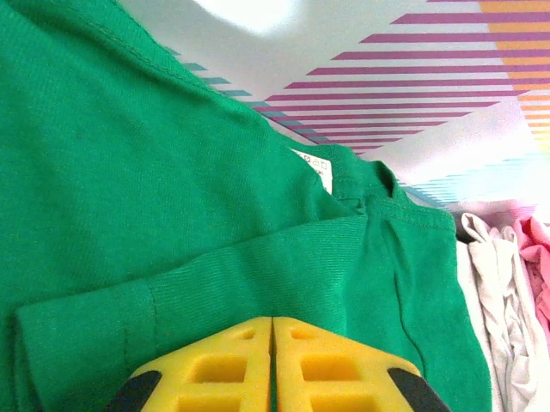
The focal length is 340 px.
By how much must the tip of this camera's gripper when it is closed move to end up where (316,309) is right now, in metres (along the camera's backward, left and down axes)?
(-0.013, -0.014, -0.003)

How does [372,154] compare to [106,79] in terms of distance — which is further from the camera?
[372,154]

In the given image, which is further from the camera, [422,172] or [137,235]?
[422,172]

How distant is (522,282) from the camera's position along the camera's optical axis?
1.061 ft

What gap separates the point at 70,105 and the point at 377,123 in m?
0.144

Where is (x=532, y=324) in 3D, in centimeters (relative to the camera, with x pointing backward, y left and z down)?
(-30.7, -24.1, 10.8)

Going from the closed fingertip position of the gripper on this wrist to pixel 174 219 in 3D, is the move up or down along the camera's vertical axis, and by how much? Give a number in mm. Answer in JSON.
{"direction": "up", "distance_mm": 32}

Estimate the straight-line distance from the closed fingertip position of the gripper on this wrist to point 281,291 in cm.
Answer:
1.5

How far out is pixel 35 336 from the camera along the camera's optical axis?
6.9 cm

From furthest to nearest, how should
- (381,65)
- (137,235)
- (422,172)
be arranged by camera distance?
1. (422,172)
2. (381,65)
3. (137,235)

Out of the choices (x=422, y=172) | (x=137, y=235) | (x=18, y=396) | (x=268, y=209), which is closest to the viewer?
(x=18, y=396)

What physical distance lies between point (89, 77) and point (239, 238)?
6.2 cm

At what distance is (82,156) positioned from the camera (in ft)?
0.277

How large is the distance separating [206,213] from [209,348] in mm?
44

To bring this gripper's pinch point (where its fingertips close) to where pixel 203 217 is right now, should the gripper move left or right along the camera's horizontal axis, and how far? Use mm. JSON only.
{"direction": "left", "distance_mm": 21}

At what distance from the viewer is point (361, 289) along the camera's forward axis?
13.9 centimetres

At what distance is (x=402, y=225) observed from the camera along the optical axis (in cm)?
15.9

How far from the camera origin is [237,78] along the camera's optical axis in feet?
0.455

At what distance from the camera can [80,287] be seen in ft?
0.257

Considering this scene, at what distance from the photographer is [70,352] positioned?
7.1 centimetres

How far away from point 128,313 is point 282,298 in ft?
0.145

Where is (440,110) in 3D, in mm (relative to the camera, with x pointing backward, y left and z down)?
(-170, -87, -49)

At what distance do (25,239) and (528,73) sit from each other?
7.57 inches

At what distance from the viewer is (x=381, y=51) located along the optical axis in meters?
0.128

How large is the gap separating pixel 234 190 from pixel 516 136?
0.613 feet

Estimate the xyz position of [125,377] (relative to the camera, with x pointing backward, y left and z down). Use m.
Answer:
(-0.077, 0.033, 0.039)

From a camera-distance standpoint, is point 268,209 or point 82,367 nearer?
point 82,367
